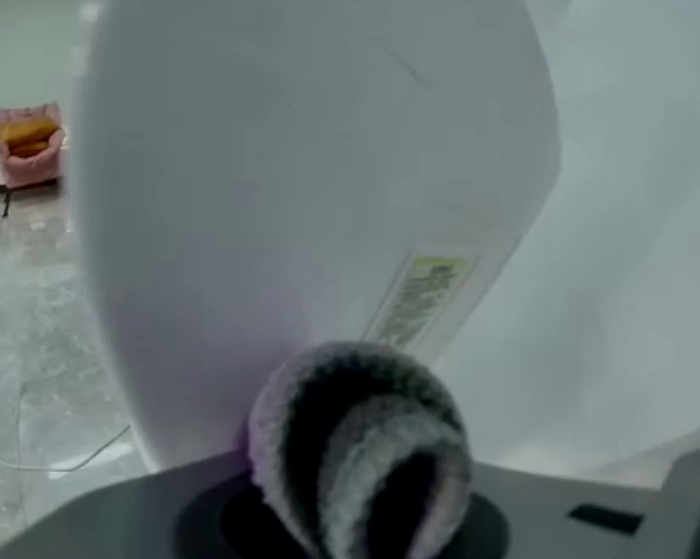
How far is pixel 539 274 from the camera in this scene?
1.328ft

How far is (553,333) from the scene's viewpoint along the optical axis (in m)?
0.39

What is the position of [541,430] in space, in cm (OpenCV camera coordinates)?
(39.7, 29.4, 39.2)

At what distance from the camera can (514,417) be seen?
0.43m

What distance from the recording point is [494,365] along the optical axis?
468mm

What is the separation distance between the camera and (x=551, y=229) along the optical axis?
15.17 inches

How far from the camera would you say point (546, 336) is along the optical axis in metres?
0.40

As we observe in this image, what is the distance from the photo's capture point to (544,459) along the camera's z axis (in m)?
0.38

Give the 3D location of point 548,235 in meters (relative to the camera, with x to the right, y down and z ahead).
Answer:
(0.350, -0.086, 0.390)

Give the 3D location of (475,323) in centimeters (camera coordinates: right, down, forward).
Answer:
(26.4, 8.7, 49.6)

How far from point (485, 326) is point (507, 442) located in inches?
10.66

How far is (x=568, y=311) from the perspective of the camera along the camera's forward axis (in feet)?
1.22

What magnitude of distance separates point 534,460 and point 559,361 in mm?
236

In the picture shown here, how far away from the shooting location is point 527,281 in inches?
16.55
